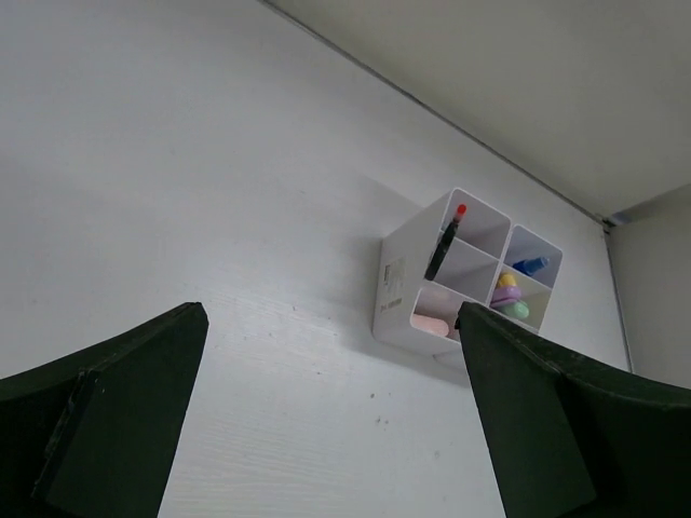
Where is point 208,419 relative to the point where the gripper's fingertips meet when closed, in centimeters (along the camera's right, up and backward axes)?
(-11.8, -12.0, -22.3)

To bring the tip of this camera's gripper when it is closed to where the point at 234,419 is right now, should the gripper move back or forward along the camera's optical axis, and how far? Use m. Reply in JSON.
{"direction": "forward", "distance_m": 0.235}

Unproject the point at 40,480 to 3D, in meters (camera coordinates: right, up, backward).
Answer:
(-0.052, -0.036, -0.071)

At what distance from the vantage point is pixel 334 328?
1.551 ft

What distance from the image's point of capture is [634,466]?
0.06 meters

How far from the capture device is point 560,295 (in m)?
0.74

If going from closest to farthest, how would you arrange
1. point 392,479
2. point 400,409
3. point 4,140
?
point 4,140 → point 392,479 → point 400,409

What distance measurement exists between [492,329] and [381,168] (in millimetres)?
511

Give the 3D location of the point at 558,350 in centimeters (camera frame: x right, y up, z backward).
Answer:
(4.9, -2.0, -9.7)

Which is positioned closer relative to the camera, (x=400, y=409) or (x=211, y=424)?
(x=211, y=424)

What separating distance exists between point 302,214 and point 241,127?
4.94 inches

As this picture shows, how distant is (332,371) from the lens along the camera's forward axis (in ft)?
1.49

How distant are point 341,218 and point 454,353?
21.4 cm

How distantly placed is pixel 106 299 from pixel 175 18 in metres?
0.35

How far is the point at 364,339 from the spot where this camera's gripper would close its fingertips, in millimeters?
347

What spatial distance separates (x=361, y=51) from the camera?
66.7 centimetres

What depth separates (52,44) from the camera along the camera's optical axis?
413 mm

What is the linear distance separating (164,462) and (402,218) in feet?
1.66

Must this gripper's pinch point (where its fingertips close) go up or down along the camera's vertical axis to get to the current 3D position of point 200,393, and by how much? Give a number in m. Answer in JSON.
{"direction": "down", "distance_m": 0.098}

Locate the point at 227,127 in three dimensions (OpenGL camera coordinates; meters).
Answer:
(-0.141, 0.159, -0.489)

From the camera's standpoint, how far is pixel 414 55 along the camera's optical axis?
2.177 ft

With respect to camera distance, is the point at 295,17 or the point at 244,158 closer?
the point at 244,158

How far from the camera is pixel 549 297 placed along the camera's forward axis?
52.6cm

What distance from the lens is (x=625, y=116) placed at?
706 mm

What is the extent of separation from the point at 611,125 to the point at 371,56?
432 mm

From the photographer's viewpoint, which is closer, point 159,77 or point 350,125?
point 159,77

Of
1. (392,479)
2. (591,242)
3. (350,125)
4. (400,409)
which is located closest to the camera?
(392,479)
